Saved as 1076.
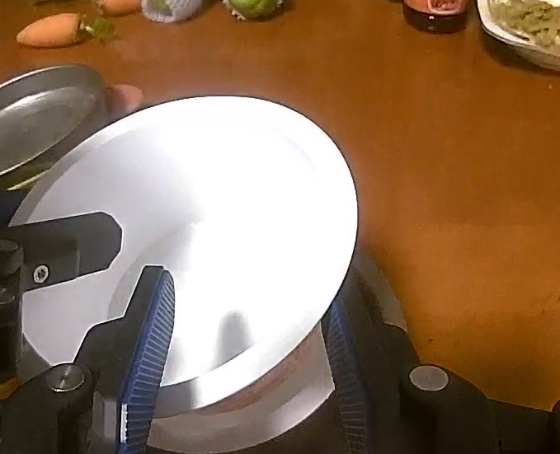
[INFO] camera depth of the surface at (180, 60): 41.9 cm
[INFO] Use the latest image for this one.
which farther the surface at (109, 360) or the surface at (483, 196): The surface at (483, 196)
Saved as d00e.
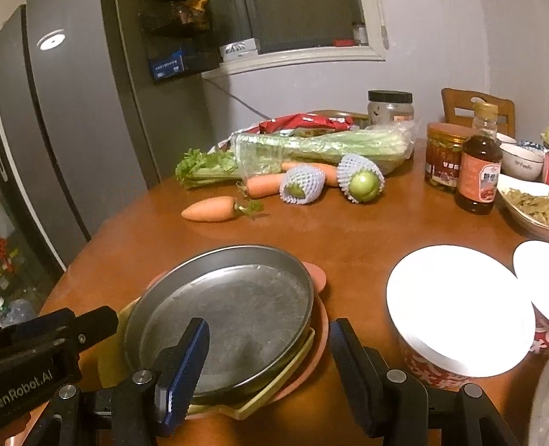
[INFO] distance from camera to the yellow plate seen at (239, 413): 10.1 cm
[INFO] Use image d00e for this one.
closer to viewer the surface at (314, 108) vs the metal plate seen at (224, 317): The metal plate seen at (224, 317)
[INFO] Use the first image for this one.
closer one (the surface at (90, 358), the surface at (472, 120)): The surface at (90, 358)
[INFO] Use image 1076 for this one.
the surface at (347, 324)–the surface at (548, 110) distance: 31.5 cm
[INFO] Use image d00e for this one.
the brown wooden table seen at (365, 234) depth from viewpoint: 29.7 cm
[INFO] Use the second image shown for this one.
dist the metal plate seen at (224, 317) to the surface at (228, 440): 8.9 cm
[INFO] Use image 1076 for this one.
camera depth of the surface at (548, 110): 33.5 cm
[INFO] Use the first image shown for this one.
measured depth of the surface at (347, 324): 10.3 cm
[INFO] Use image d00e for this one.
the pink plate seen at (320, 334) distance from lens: 16.0 cm
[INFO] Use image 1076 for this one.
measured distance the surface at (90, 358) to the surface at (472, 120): 31.5 cm
